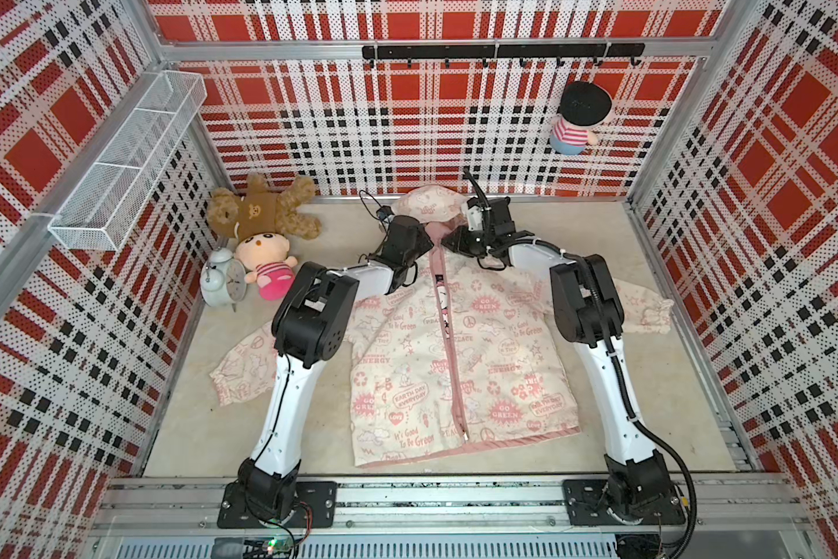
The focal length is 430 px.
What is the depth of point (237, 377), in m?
0.886
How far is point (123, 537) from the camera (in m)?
0.725
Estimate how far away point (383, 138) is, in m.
1.134
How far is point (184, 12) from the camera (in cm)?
86.8
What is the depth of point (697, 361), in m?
0.945
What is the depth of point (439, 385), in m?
0.885
